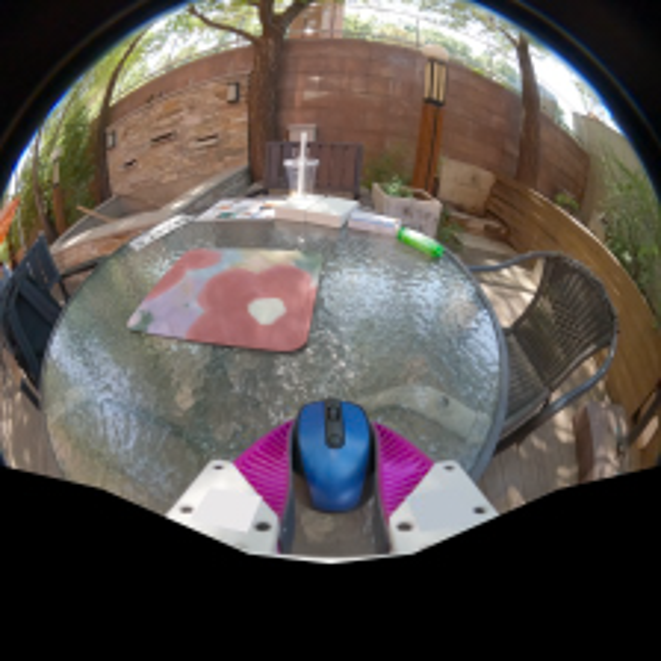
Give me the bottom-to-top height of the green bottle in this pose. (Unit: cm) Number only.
2.1

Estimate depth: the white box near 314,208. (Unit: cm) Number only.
49.3

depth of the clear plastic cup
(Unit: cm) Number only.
53.2

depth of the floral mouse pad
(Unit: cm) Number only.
31.9

